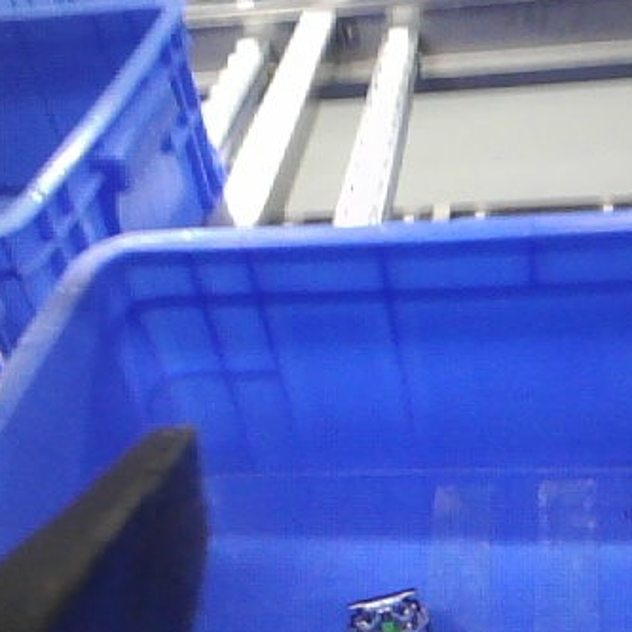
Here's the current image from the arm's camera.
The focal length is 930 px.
The blue crate at (420,403) lies roughly 374mm from the fingertips.
